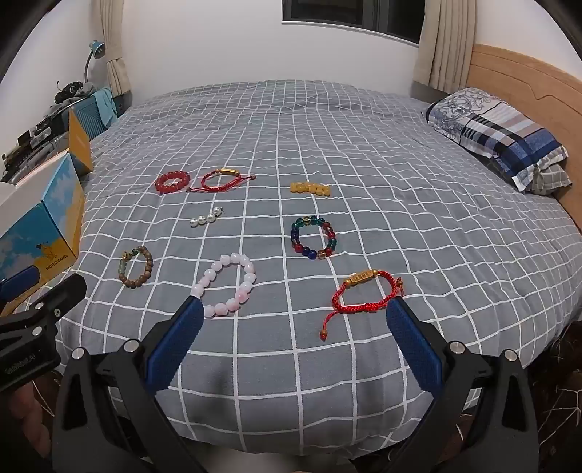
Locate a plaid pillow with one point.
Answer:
(501, 134)

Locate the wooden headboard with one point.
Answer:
(538,73)

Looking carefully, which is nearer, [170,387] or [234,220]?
[170,387]

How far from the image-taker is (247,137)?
532mm

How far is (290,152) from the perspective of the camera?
1.467ft

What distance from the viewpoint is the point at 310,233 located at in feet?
0.92

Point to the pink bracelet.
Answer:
(228, 286)

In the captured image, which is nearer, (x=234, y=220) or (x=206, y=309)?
(x=206, y=309)

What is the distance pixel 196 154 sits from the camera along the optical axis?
447 millimetres

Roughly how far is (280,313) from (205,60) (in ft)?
4.35

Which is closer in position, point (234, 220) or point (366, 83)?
point (234, 220)

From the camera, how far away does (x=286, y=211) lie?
0.31 m

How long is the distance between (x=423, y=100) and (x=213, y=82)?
126.5 centimetres

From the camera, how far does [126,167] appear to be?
41.8 centimetres

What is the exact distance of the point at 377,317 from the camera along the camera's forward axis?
7.52 inches

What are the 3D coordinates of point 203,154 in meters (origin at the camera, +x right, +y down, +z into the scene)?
(-0.209, -0.185, 0.445)

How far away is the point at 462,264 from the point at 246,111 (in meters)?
0.85

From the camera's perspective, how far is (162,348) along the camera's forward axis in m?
0.06

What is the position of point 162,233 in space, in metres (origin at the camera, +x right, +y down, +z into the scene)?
(-0.184, -0.005, 0.267)

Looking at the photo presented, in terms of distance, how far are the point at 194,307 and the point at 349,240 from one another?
210 mm
